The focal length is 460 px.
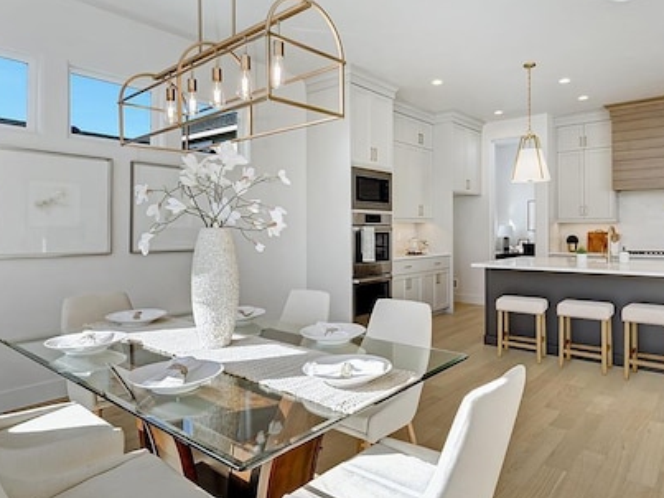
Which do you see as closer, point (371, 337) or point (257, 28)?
point (257, 28)

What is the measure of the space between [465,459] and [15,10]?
3.93 m

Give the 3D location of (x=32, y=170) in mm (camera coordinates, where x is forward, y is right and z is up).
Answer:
(3404, -2059, 553)

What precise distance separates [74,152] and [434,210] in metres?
4.25

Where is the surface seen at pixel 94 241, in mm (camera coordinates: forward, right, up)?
(3696, -1773, 66)

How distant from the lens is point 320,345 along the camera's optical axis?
214 cm

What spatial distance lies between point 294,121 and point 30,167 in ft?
7.58

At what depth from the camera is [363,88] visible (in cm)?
485

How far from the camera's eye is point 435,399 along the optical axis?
328 centimetres

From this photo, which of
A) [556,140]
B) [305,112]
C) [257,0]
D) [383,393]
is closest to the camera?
[383,393]

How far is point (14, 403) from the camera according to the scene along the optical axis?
3434 mm

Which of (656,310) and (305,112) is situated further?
(305,112)

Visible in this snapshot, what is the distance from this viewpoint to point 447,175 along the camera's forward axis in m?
6.27

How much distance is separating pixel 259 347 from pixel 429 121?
16.4 feet

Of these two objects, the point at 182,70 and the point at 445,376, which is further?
the point at 445,376

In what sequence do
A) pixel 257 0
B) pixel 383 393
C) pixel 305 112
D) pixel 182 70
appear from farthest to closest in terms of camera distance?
pixel 305 112 → pixel 257 0 → pixel 182 70 → pixel 383 393

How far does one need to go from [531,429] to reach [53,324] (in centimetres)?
333

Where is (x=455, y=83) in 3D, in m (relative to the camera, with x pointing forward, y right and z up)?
(5.06, 1.41, 1.88)

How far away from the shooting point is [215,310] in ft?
6.79

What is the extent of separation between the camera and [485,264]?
447 cm

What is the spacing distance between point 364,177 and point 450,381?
224 centimetres

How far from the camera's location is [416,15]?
3.45 metres

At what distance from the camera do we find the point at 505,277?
4679mm
